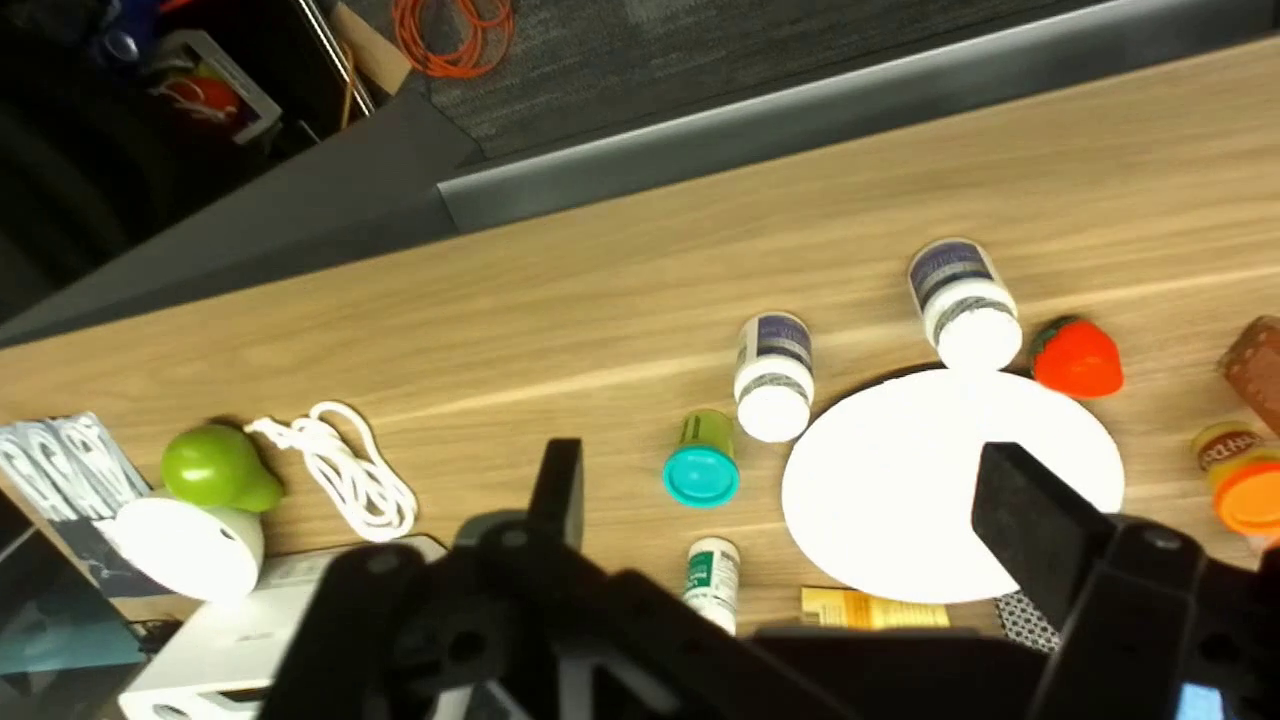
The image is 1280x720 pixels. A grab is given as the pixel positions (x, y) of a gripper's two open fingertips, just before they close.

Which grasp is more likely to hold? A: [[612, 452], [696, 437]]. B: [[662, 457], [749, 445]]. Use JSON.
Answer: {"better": "B", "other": "finger_hits_object"}

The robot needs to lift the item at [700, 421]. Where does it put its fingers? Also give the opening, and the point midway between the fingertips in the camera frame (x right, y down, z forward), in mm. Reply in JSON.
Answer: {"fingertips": [[654, 445], [754, 459]], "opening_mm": 70, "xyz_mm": [42, 61, 508]}

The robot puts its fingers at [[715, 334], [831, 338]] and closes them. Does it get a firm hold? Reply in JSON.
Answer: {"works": false, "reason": "slips"}

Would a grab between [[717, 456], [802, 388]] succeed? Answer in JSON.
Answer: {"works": false, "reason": "finger_hits_object"}

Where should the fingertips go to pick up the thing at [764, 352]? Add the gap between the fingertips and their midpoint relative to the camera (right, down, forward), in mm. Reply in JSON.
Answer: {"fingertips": [[717, 381], [828, 383]], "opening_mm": 65, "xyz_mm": [76, 10, 437]}

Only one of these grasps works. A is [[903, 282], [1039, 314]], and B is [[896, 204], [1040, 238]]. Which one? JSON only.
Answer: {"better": "A", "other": "misses"}

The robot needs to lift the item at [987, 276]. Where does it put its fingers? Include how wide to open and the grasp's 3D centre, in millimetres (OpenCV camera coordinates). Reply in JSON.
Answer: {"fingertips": [[905, 333], [1028, 284]], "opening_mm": 65, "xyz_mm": [172, -30, 393]}

